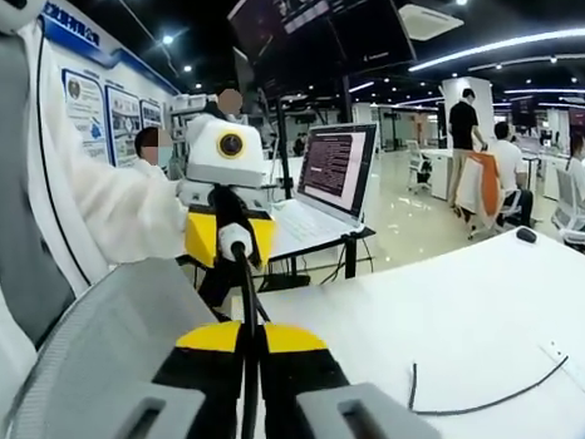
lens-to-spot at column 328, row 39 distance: 0.5 meters.
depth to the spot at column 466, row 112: 2.6 meters.
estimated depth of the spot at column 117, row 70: 2.1 meters.
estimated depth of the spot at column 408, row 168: 4.6 meters.
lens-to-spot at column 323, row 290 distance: 0.6 meters.
